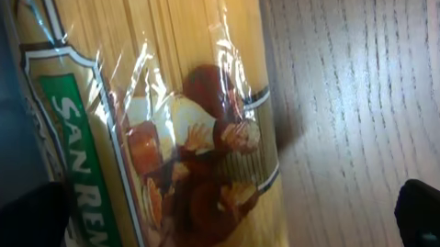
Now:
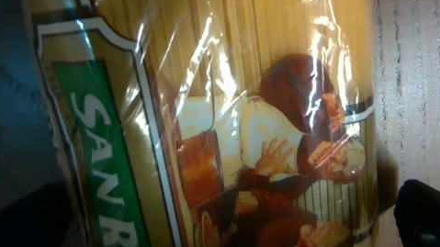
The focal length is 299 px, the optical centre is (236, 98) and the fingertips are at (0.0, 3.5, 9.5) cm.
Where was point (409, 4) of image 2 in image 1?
[296, 24]
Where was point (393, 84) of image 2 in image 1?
[291, 84]
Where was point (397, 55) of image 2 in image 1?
[291, 62]
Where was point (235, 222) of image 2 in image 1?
[172, 186]
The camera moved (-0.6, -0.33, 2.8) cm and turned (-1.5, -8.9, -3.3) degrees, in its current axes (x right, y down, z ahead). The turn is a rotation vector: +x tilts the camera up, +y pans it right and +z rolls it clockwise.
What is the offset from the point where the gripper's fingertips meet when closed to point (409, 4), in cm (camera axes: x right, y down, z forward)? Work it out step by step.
Match in image 1: (296, 24)
Lens distortion: small
Corrected for the turn = (296, 24) rotated by (1.5, 8.9, 3.3) degrees = (352, 17)
Shift in x = 352 − 409 = -57 px
Pixels from centre = 352 − 236 = 116 px
Depth = (focal length × move right − pixels from centre × move ahead) ÷ shift = (299 × (-0.6) − 116 × 2.8) ÷ (-57) = (-179.4 − 324.8) ÷ (-57) = -504.2 ÷ (-57) = 8.8 cm
Right of the camera = (x − centre x) × depth ÷ focal length = (409 − 236) × 8.8 ÷ 299 = 5.1 cm
Down from the camera = (y − centre y) × depth ÷ focal length = (4 − 98) × 8.8 ÷ 299 = -2.8 cm
Offset = (right, down, depth) − fingertips = (5.1, -2.8, 8.8) − (0.0, 3.5, 9.5) = (5.1, -6.3, -0.7) cm
Between the fingers? no
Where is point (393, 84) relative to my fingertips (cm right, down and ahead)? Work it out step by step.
Match in image 1: (291, 84)
Lens distortion: small
Corrected for the turn = (291, 84) rotated by (1.5, 8.9, 3.3) degrees = (342, 80)
Shift in x = 342 − 393 = -51 px
Pixels from centre = 342 − 236 = 106 px
Depth = (focal length × move right − pixels from centre × move ahead) ÷ shift = (299 × (-0.6) − 106 × 2.8) ÷ (-51) = (-179.4 − 296.8) ÷ (-51) = -476.2 ÷ (-51) = 9.3 cm
Right of the camera = (x − centre x) × depth ÷ focal length = (393 − 236) × 9.3 ÷ 299 = 4.9 cm
Down from the camera = (y − centre y) × depth ÷ focal length = (84 − 98) × 9.3 ÷ 299 = -0.4 cm
Offset = (right, down, depth) − fingertips = (4.9, -0.4, 9.3) − (0.0, 3.5, 9.5) = (4.9, -3.9, -0.2) cm
Between the fingers? no
